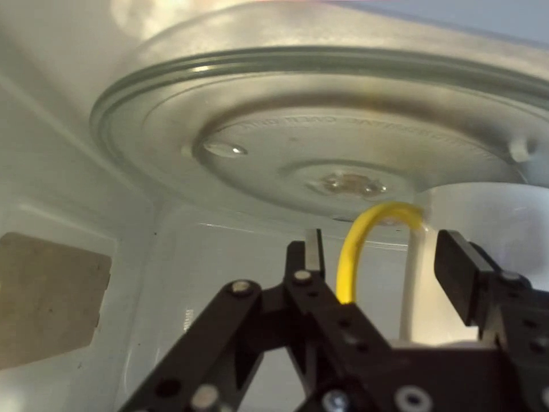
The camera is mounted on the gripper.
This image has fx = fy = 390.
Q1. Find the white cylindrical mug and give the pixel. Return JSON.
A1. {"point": [526, 240]}

